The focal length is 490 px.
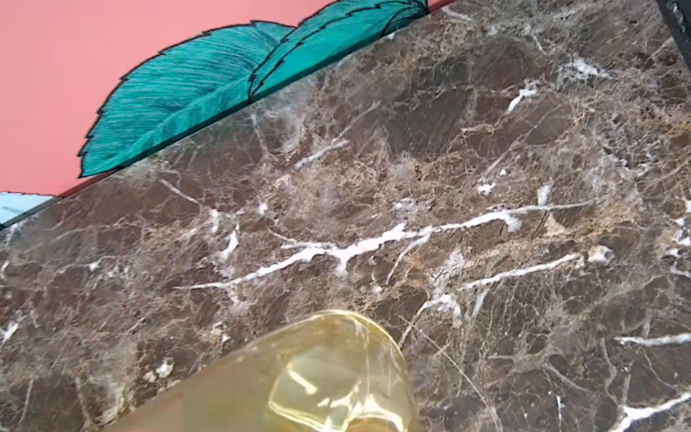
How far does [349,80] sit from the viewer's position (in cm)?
41.6

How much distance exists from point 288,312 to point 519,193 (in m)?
0.20

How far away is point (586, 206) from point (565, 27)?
0.13 metres

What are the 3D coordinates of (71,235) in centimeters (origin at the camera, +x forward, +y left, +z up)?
(47.9, 23.3, -2.1)

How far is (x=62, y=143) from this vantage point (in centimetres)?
45.6

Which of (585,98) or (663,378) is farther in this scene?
(585,98)

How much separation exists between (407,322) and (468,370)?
5.5cm

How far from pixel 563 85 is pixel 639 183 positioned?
8.8cm

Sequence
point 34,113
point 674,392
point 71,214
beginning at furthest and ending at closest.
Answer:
point 71,214 > point 34,113 > point 674,392

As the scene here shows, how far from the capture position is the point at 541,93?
35.7cm

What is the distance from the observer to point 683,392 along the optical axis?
276 mm

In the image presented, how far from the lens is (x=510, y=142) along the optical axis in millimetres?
357

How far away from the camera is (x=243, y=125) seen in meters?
0.44

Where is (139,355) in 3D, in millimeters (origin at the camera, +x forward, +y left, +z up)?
(428, 165, -110)

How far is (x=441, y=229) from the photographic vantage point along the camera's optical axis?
360 mm

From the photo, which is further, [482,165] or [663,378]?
[482,165]

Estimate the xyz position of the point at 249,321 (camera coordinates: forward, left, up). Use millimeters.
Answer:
(399, 72, -80)

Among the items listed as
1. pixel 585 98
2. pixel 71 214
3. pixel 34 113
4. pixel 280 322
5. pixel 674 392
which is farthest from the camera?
pixel 71 214

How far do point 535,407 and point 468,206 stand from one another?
143 millimetres

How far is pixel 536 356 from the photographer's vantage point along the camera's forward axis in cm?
31.5

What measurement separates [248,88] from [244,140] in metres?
0.05

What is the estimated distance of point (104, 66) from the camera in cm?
40.1

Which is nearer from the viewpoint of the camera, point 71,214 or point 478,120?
point 478,120
